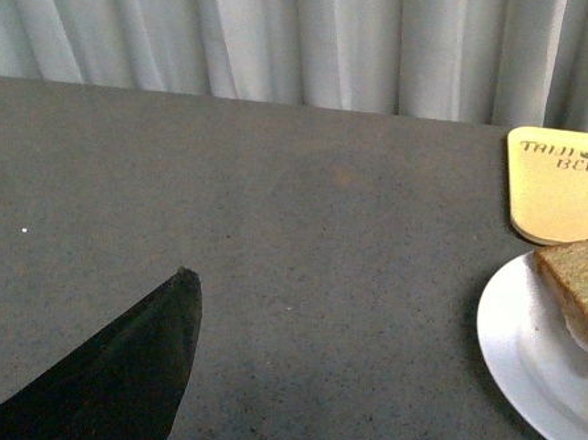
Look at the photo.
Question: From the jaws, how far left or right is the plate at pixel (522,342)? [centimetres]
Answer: Looks like 10.7 cm right.

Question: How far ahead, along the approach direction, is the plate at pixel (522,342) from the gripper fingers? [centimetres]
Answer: About 19.1 cm.

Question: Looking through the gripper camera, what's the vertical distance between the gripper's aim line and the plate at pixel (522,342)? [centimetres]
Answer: Looks like 22.3 cm down.

